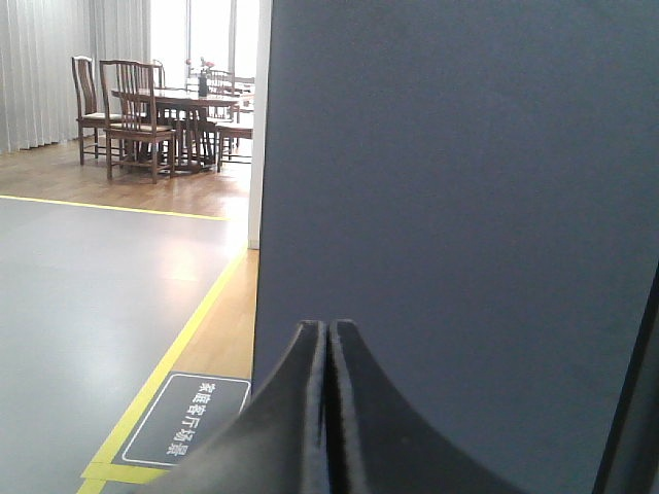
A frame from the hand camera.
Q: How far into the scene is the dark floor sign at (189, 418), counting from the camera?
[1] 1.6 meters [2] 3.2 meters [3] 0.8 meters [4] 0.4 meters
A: [1] 1.6 meters
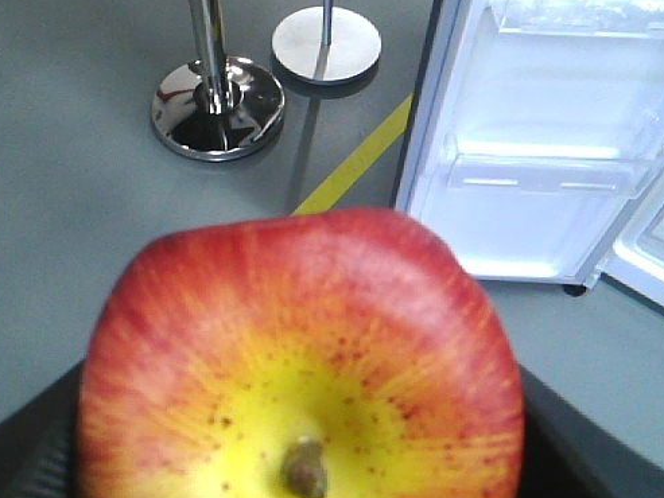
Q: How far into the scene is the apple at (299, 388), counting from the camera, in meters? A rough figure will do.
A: 0.1 meters
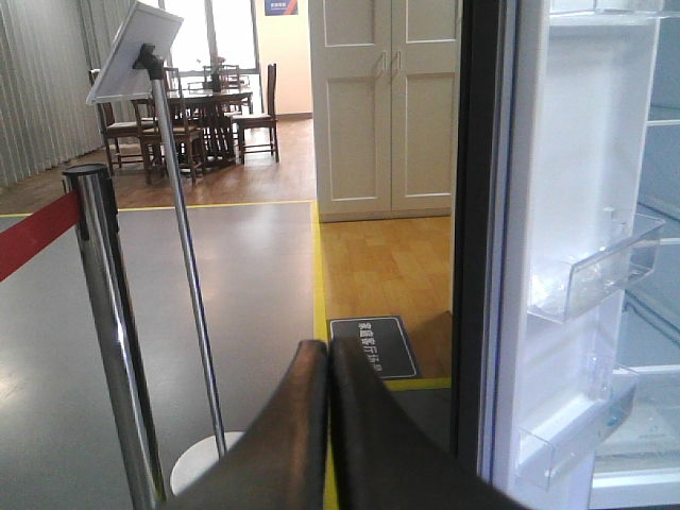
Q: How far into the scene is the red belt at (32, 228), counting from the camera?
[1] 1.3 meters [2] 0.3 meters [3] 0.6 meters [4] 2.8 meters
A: [3] 0.6 meters
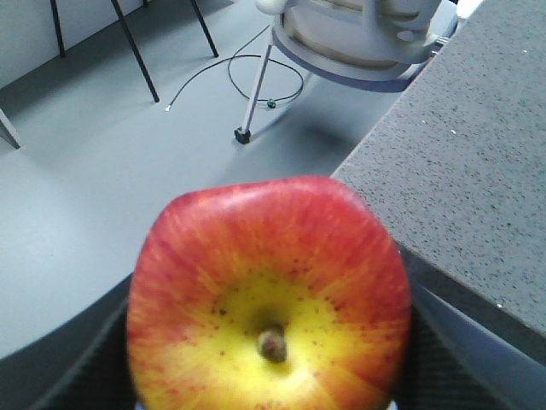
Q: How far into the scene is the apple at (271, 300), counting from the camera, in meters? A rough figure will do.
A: 0.1 meters
